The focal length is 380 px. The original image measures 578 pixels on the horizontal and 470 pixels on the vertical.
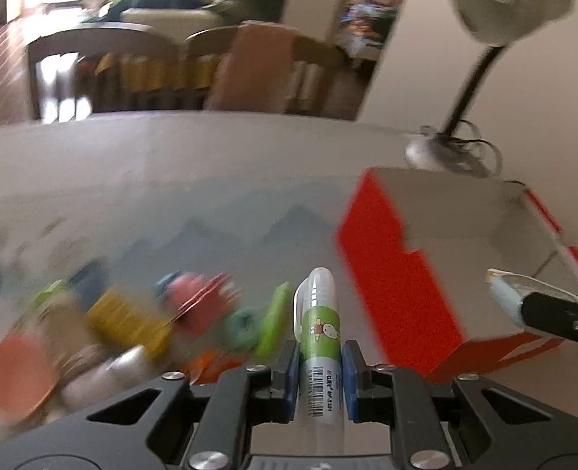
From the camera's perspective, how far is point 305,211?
1.551 feet

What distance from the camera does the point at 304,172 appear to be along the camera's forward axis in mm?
533

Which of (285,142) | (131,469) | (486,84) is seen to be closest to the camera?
(131,469)

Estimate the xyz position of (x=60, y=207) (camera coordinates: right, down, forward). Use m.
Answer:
(-0.268, -0.035, 0.383)

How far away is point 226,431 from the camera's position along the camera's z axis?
2.70 inches

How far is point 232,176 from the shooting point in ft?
1.601

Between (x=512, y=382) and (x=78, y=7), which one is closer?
(x=512, y=382)

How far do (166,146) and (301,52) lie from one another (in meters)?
0.654

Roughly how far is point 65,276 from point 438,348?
0.346 metres

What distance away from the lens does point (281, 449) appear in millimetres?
261

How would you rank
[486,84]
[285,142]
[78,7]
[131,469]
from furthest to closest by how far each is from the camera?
1. [78,7]
2. [486,84]
3. [285,142]
4. [131,469]

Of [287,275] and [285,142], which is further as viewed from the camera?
[285,142]

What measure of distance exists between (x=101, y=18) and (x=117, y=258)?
208.9 cm

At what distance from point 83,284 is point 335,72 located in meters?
0.940

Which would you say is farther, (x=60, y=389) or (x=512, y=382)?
(x=512, y=382)

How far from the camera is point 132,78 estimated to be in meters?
1.589

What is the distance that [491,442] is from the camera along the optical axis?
0.057 m

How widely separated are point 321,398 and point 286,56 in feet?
3.333

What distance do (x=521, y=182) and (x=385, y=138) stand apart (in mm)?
328

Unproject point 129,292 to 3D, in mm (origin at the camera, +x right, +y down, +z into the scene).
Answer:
(-152, 52, 332)

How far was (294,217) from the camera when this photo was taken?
1.507 ft

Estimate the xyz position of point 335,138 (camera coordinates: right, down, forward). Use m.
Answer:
(0.077, -0.166, 0.629)

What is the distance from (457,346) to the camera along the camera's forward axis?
0.812 feet
